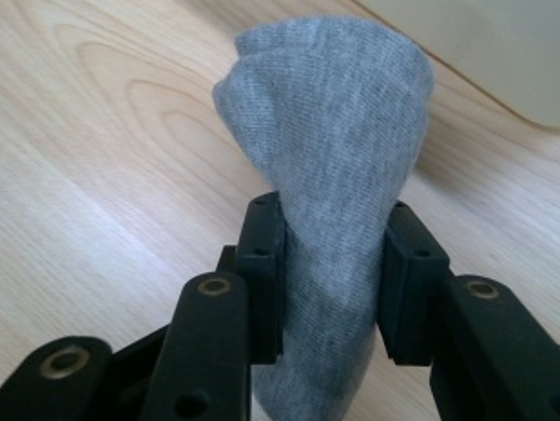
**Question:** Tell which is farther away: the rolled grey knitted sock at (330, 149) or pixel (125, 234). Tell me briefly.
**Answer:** It's pixel (125, 234).

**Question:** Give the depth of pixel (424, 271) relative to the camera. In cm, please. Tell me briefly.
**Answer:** I'd say 7.5 cm.

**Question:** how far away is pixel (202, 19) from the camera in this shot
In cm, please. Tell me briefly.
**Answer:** 16.8 cm or so.

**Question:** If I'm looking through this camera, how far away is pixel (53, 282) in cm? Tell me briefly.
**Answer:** Depth: 16.4 cm.

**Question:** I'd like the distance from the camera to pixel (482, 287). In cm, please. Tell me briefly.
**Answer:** It's roughly 6.9 cm from the lens.

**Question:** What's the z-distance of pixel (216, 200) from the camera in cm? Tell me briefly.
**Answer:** Maybe 15.9 cm.

